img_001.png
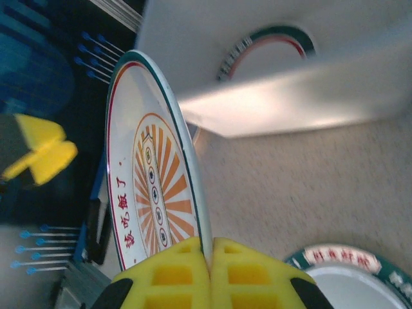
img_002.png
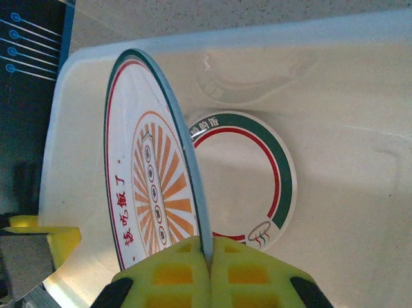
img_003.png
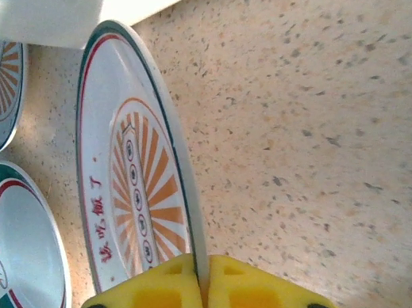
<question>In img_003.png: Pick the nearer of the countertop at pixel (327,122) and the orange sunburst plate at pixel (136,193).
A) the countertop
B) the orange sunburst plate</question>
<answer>A) the countertop</answer>
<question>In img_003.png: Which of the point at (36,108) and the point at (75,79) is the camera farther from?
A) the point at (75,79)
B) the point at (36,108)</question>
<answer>B) the point at (36,108)</answer>
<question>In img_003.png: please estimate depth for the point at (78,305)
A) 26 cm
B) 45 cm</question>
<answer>A) 26 cm</answer>
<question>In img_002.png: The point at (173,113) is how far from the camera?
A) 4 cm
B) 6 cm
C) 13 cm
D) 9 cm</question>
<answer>D) 9 cm</answer>
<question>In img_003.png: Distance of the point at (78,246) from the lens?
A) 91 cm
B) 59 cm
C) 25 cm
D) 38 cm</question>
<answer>C) 25 cm</answer>
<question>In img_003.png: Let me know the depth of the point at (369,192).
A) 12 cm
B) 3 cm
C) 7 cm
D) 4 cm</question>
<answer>A) 12 cm</answer>
